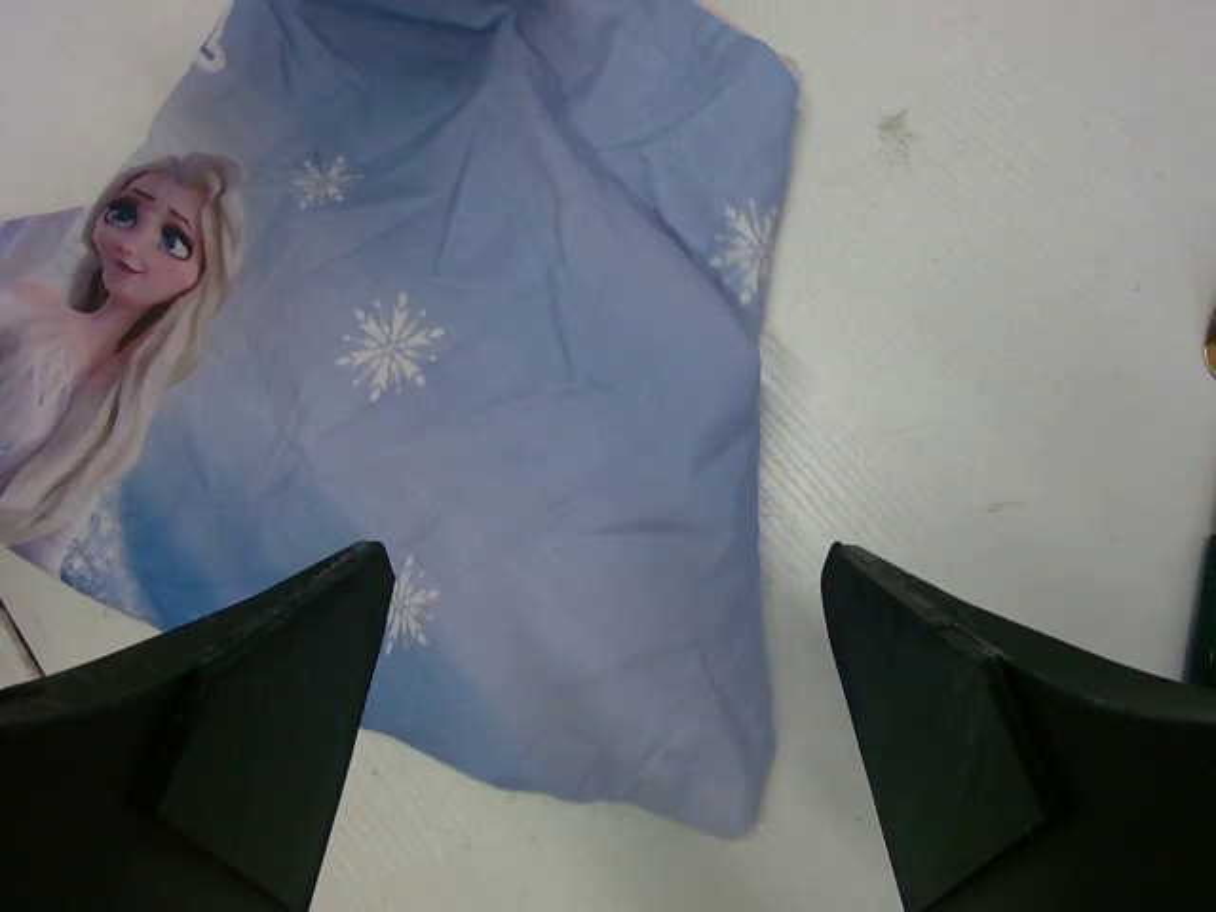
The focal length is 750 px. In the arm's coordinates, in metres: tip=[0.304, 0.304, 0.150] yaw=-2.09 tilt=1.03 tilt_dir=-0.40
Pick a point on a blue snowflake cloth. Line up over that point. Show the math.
Blue snowflake cloth: at (483, 360)
Where the gripper would land: (678, 567)
Error right in the image: about -0.080 m
Error up in the image: about 0.086 m
Image right, in the arm's axes = (cos(yaw), sin(yaw)) = (cos(-2.09), sin(-2.09)) = (-0.496, -0.868)
Image up, in the arm's axes = (-sin(yaw), cos(yaw)) = (0.868, -0.496)
Move = error right * image right + error up * image up = -0.080 * (-0.496, -0.868) + 0.086 * (0.868, -0.496) = (0.114, 0.027) m
Goal = tip + move = (0.304, 0.304) + (0.114, 0.027) = (0.418, 0.331) m
Distance to move = sqrt(0.114^2 + 0.027^2) = 0.117 m
Lined up before moving (within 0.02 m)? 0.117 >= 0.02, so no
